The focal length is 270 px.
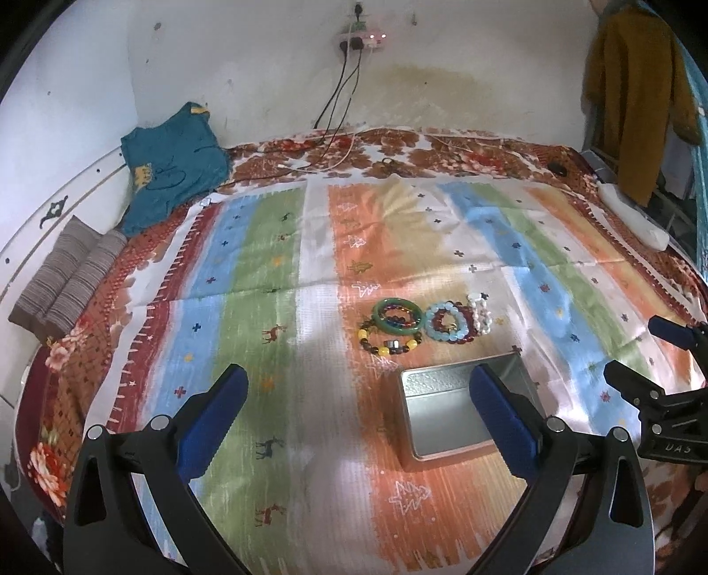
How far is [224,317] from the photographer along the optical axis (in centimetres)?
38.2

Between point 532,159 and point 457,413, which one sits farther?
point 532,159

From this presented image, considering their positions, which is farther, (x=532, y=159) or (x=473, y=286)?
(x=532, y=159)

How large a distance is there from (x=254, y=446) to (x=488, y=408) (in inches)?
10.17

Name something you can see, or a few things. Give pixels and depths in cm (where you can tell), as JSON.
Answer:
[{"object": "striped cushion", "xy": [66, 278]}, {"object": "empty metal tin", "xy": [447, 416], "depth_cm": 27.4}, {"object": "mustard garment", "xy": [637, 97]}, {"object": "white bead bracelet", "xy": [482, 313]}, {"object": "green bangle", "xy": [395, 315]}, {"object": "folded teal garment", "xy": [175, 168], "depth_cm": 68.6}]

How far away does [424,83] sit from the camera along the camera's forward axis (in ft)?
2.654

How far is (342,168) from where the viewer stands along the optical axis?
0.783m

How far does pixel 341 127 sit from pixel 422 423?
104.1 cm

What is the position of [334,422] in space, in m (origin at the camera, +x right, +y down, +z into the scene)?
(-0.027, 0.142, 0.271)

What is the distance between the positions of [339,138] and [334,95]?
183 mm

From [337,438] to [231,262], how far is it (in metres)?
0.379

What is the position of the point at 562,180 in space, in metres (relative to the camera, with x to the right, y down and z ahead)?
(0.836, -0.457, 0.815)

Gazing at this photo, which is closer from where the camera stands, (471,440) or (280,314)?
(471,440)

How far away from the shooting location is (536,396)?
22.2cm

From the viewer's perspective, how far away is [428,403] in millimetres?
286

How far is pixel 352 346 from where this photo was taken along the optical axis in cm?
34.9

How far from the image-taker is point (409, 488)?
219 millimetres

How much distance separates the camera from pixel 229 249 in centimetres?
50.8
